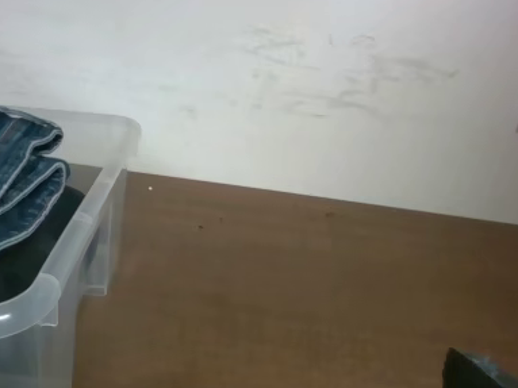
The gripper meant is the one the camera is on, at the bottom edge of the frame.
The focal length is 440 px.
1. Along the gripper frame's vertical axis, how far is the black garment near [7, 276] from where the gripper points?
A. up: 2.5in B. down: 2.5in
B
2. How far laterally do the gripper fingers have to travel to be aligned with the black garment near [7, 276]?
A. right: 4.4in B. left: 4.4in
B
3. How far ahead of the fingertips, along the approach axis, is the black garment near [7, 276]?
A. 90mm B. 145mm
B
